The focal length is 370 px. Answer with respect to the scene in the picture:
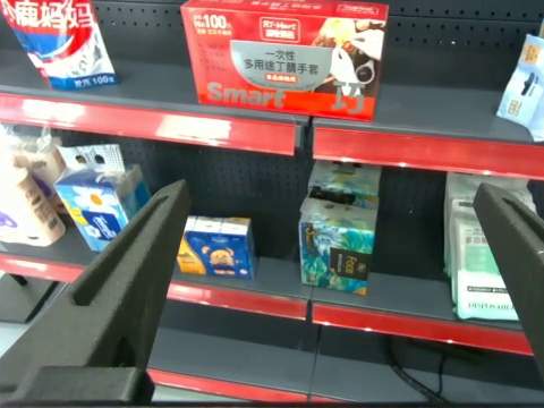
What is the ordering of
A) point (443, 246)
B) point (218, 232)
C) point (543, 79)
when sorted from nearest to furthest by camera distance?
point (543, 79), point (218, 232), point (443, 246)

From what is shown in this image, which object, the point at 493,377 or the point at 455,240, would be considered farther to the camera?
the point at 493,377

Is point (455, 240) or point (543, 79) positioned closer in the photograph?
point (543, 79)

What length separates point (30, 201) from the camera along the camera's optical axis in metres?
0.81

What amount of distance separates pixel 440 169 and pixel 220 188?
0.63 m

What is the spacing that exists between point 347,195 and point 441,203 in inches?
12.70

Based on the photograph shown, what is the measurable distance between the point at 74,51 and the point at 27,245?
1.748 ft

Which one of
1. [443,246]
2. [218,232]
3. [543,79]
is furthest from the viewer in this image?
[443,246]

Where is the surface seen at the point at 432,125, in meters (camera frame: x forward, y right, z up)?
(0.448, 0.200, 0.098)

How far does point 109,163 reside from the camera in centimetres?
74.1

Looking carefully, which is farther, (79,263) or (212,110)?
(79,263)

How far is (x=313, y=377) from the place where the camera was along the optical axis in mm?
959

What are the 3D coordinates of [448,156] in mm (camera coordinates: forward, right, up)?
(437, 216, 57)

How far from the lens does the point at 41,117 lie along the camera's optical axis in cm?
56.2

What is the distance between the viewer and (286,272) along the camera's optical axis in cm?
78.3

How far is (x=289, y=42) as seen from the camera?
1.423ft

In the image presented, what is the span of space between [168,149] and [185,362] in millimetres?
558

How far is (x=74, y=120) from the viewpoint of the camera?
55.0 centimetres

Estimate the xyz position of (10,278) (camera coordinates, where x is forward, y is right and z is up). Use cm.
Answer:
(139.8, -90.7, -26.1)

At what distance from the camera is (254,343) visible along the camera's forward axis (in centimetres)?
103.3

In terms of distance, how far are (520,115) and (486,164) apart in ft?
0.28

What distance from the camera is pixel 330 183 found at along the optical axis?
697 millimetres

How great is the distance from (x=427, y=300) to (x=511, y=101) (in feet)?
1.36
